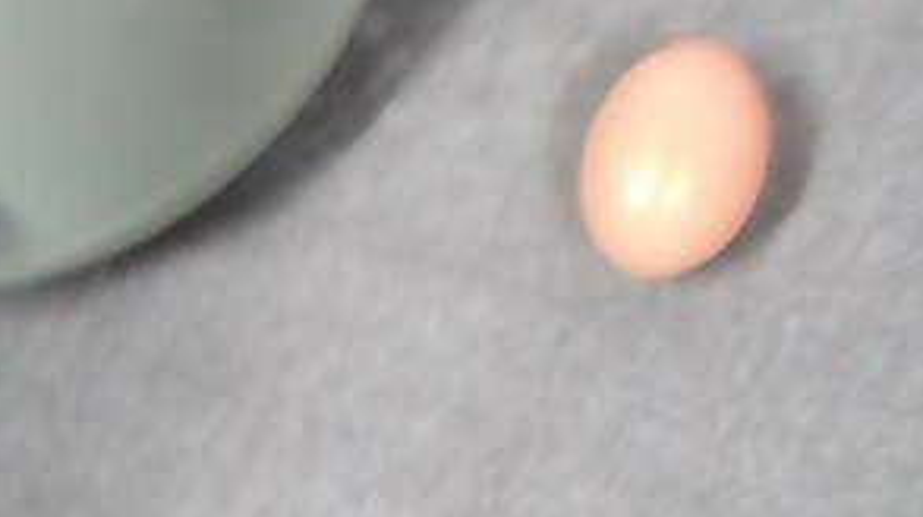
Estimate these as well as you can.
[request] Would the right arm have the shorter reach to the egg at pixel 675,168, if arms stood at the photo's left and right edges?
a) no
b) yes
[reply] b
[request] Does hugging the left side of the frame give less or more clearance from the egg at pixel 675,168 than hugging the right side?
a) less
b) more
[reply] b
